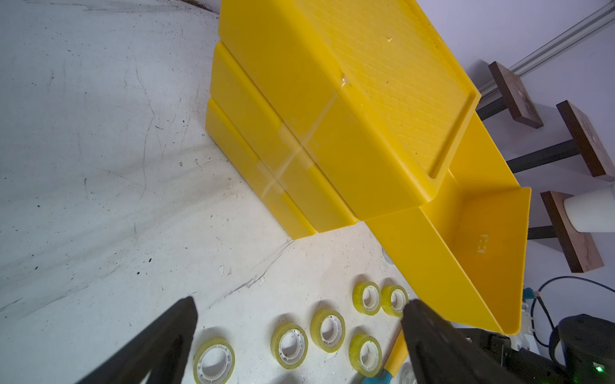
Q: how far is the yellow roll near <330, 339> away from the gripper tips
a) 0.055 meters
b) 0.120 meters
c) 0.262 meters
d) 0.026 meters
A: c
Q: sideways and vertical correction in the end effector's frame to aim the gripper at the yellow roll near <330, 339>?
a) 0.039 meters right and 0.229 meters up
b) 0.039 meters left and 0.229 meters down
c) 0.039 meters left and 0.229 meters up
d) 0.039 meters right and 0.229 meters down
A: d
